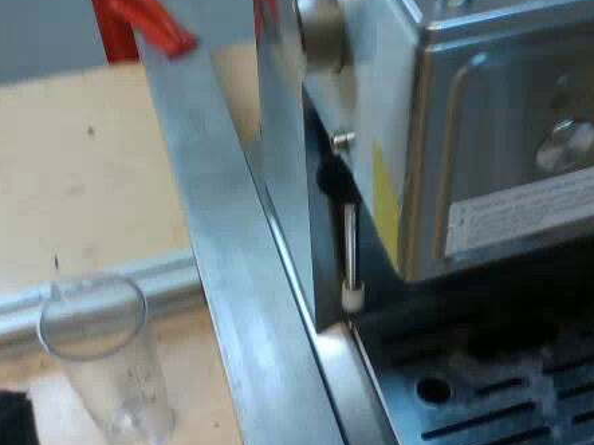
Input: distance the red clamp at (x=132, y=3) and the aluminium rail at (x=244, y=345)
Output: 32.7 cm
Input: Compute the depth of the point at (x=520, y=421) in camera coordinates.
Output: 42.2 cm
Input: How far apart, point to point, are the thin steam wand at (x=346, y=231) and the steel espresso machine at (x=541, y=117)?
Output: 18.9 cm
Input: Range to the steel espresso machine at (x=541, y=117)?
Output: 22.6 cm
